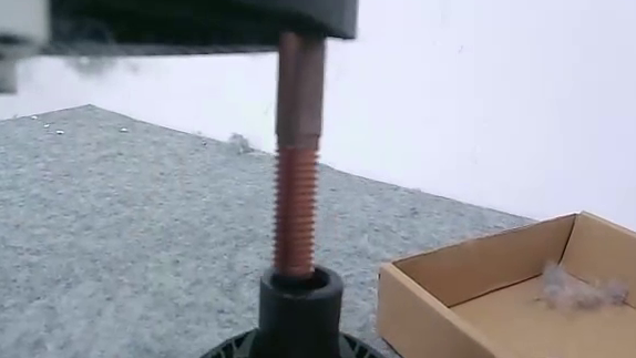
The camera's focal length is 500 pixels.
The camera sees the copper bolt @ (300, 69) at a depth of 11 cm.
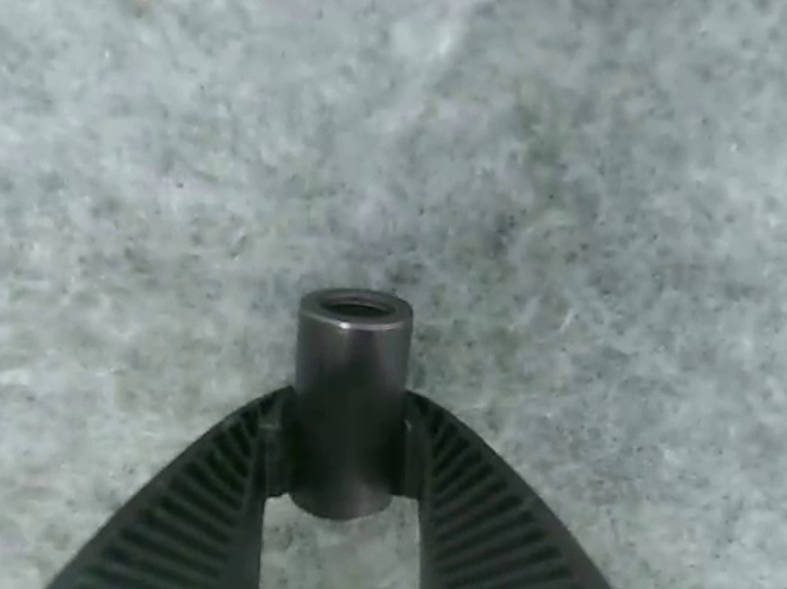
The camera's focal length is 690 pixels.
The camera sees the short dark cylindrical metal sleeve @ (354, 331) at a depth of 11 cm.
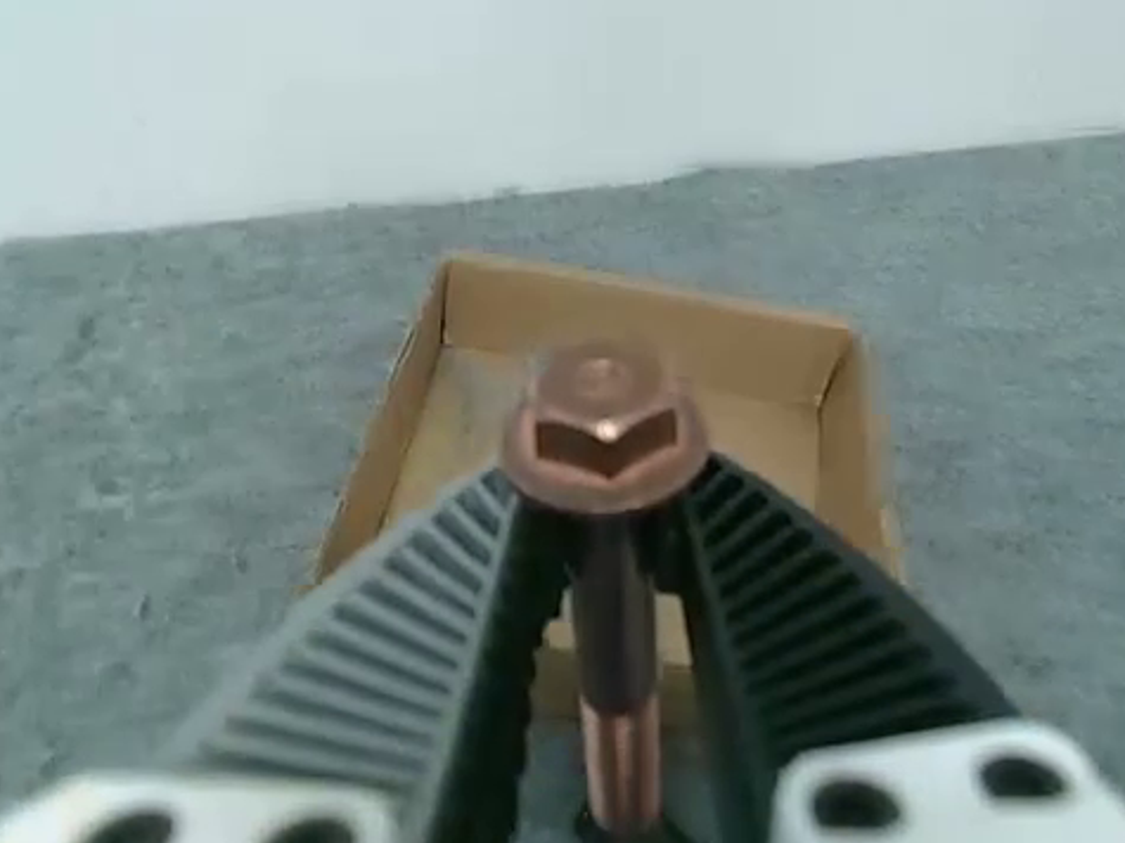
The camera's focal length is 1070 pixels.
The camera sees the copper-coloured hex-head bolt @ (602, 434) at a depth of 11 cm.
